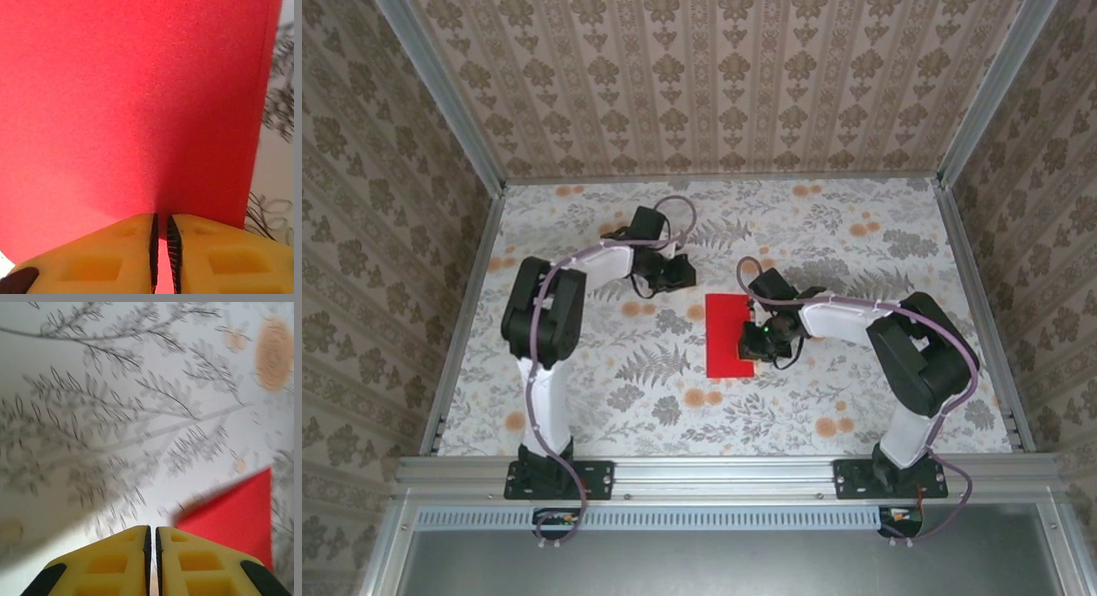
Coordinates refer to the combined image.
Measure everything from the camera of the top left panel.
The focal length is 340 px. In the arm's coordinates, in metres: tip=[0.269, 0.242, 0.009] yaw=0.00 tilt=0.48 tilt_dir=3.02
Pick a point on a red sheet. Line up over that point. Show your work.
Red sheet: at (108, 47)
Where the gripper would land: (166, 227)
Gap right in the picture ≈ -0.013 m
Gap up in the picture ≈ 0.050 m
Picture right, in the arm's axes = (cos(yaw), sin(yaw)) = (cos(0.00), sin(0.00)) = (1.000, 0.000)
Picture up, in the arm's axes = (-sin(yaw), cos(yaw)) = (0.000, 1.000)
Move = gap right * picture right + gap up * picture up = -0.013 * (1.000, 0.000) + 0.050 * (0.000, 1.000) = (-0.013, 0.050) m
New position = tip + move = (0.269, 0.242) + (-0.013, 0.050) = (0.256, 0.292) m
Distance to move = sqrt((-0.013)^2 + 0.050^2) = 0.052 m
Lined up to begin with (within 0.02 m)? 0.052 >= 0.02, so no
